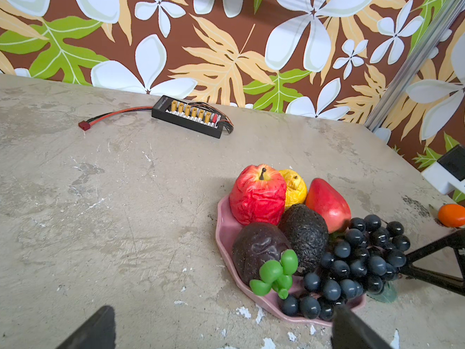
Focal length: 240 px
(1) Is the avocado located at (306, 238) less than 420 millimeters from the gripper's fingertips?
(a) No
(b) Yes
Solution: b
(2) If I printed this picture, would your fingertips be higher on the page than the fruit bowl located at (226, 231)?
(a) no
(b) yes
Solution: a
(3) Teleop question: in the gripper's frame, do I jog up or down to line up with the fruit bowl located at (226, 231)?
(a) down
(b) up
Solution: a
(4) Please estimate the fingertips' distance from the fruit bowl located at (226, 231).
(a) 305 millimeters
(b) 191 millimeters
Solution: b
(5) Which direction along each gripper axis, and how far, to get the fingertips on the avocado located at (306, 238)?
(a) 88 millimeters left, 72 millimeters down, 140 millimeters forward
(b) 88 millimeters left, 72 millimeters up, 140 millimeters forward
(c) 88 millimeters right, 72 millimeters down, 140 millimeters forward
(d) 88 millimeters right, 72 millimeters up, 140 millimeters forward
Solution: c
